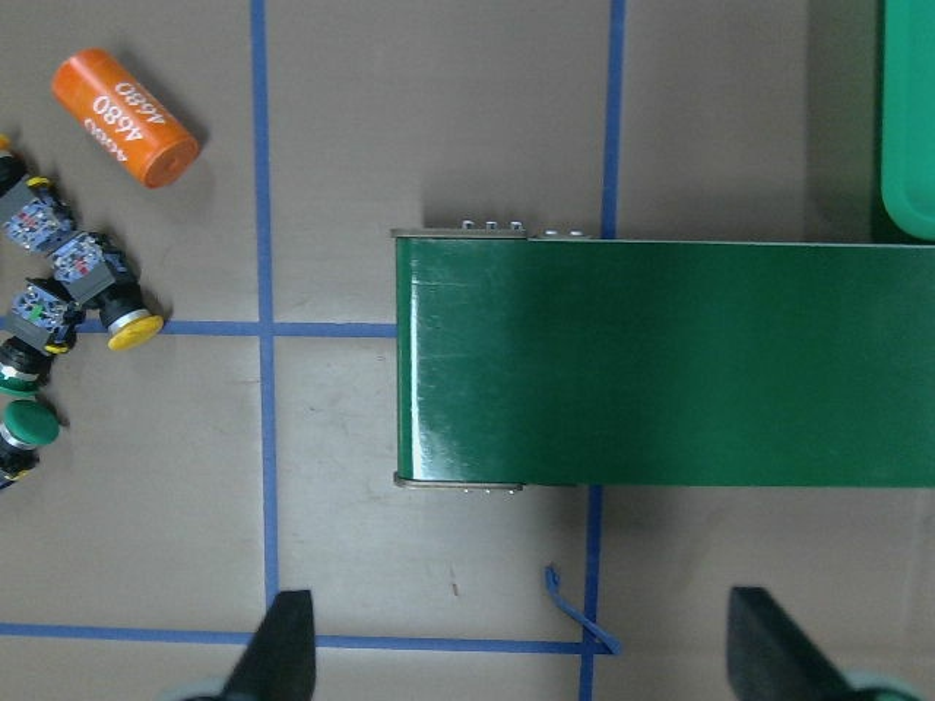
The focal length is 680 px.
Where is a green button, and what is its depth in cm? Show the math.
Pixel: (31, 422)
Endpoints: (22, 441), (40, 405)
Span in the image = sqrt((40 - 22)^2 + (441 - 405)^2) = 40 px
True span ≈ 2.9 cm
Distance = focal length * true span / span in the image = 680 * 2.9 / 40 = 49.3 cm
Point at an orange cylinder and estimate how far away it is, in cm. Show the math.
Pixel: (92, 86)
Endpoints: (98, 142), (148, 92)
Span in the image = sqrt((148 - 98)^2 + (142 - 92)^2) = 71 px
True span ≈ 4.4 cm
Distance = focal length * true span / span in the image = 680 * 4.4 / 71 = 42.1 cm
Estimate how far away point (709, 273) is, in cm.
39.8
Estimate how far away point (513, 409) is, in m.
0.41
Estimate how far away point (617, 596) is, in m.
0.51
